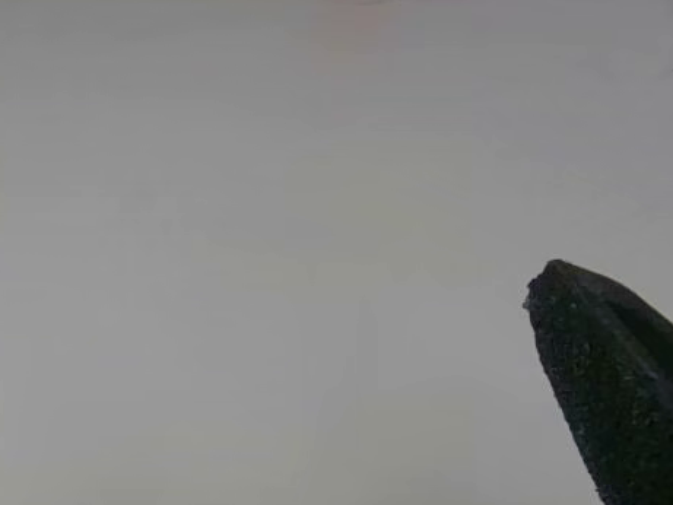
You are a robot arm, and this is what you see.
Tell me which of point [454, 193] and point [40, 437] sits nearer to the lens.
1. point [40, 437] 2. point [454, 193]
1
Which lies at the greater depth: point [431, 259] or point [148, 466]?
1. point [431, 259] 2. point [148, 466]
1
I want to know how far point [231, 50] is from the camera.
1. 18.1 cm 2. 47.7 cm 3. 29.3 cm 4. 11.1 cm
2
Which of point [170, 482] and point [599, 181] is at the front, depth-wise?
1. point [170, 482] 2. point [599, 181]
1
